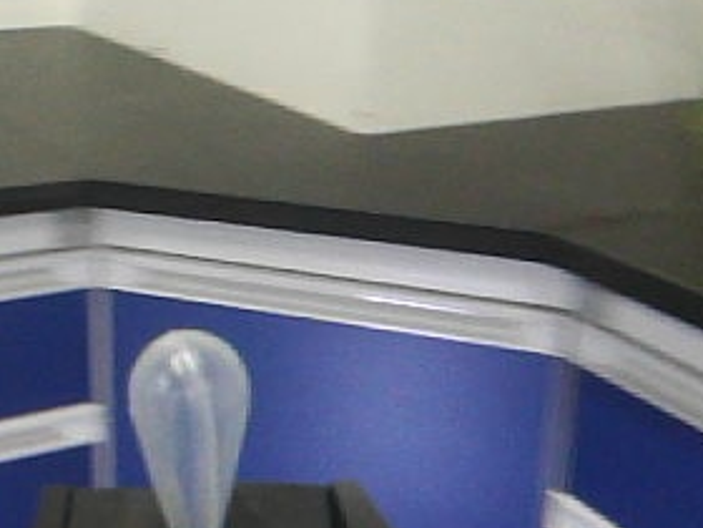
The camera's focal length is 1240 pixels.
Between the spot at (287, 104) and the spot at (269, 217), the one that comes first in depth is the spot at (269, 217).
Between the spot at (651, 252) and the spot at (571, 147), the nearer to the camera turns out to be the spot at (651, 252).
The Euclidean distance from the spot at (651, 252) to the spot at (571, 147) measures 28.2 cm.
The z-distance from the camera to the spot at (144, 255) is 99.0 cm.
The distance from the spot at (287, 104) to the spot at (217, 6) is 17.2 cm.
In this image, the depth of the spot at (217, 6) is roughly 132.3 cm.
